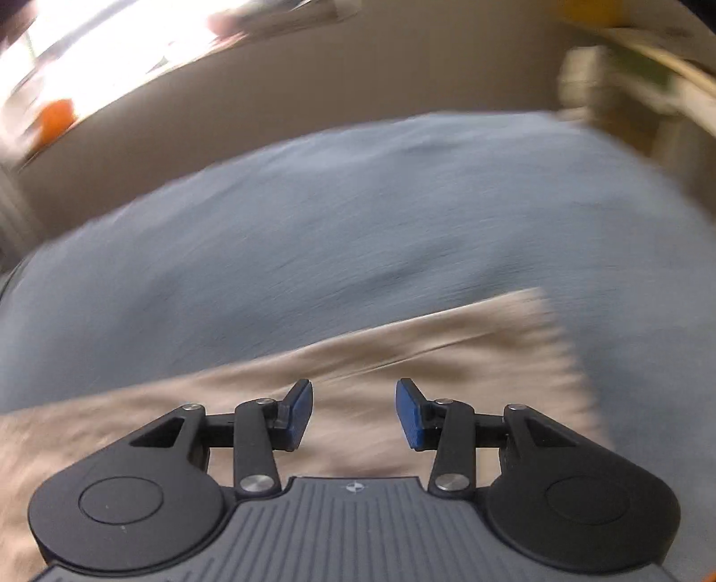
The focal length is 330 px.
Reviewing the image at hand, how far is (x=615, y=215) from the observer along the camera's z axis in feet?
0.740

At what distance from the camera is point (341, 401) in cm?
17.3

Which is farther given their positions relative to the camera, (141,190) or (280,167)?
(141,190)

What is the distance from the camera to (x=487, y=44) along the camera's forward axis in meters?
0.747

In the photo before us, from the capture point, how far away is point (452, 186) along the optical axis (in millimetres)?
273

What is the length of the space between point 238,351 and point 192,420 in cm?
13.3

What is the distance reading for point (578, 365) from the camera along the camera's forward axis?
0.159 m

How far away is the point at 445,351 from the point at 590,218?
185 mm

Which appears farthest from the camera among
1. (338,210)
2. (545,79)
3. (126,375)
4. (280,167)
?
(545,79)

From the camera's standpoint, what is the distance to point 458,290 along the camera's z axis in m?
0.206

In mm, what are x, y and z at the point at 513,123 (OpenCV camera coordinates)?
(200, -223, 342)

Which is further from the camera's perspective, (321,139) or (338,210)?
(321,139)

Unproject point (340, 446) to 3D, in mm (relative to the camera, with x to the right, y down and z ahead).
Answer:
(-7, 74, 158)

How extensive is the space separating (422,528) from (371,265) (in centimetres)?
19.6

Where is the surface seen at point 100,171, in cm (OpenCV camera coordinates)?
(-91.7, -46.4, 87.1)

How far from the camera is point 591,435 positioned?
134 mm

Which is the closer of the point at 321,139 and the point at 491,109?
the point at 321,139

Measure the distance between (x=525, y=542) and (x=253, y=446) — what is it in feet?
0.195

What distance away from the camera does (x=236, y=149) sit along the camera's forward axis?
94.7 centimetres

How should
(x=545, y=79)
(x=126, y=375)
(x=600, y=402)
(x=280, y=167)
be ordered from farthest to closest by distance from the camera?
(x=545, y=79)
(x=280, y=167)
(x=126, y=375)
(x=600, y=402)

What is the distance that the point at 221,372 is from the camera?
0.196 m

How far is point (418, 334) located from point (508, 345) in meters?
0.054

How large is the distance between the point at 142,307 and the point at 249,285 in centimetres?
10.9
